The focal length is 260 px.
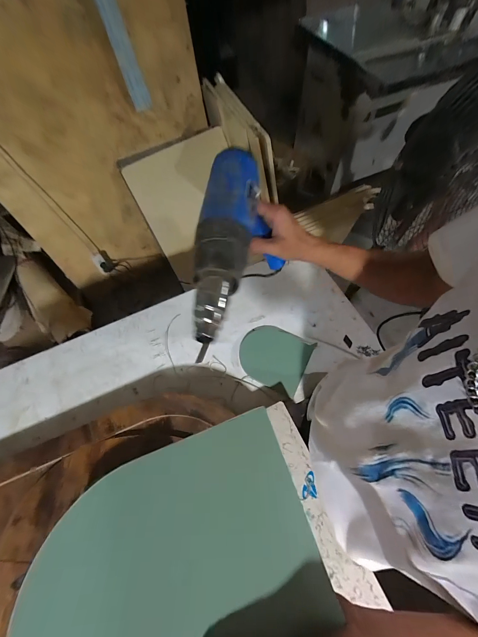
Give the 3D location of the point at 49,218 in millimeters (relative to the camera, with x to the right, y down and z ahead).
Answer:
(-952, -501, 1326)

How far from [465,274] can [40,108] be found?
1595 mm

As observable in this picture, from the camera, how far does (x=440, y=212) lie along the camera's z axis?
2.479 feet

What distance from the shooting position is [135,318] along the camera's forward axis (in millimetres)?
770

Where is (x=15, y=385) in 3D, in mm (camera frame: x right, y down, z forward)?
(-561, 169, 665)

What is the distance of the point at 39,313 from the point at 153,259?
0.711 meters

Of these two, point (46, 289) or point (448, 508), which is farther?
point (46, 289)

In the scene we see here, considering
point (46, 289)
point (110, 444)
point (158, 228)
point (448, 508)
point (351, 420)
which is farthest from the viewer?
point (158, 228)

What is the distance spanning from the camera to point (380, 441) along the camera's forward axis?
0.276 m

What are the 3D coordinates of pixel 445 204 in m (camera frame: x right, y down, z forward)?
(0.576, -0.317, 0.738)

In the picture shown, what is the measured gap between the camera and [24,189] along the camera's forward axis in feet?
3.953

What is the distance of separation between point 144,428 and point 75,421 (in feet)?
0.682

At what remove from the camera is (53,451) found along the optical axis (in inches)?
21.99

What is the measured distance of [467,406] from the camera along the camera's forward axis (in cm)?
18.8

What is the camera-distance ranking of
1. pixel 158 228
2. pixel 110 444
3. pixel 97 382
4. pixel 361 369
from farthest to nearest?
pixel 158 228 → pixel 97 382 → pixel 110 444 → pixel 361 369

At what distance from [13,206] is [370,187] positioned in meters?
1.562

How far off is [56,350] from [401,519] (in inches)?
31.26

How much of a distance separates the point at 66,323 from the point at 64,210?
578mm

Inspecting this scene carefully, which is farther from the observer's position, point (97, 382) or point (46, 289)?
point (46, 289)

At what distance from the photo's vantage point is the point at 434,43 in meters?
1.512

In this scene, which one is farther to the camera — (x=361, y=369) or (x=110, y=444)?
(x=110, y=444)

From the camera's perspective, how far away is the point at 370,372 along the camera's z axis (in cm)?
36.0

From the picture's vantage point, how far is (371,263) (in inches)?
16.87
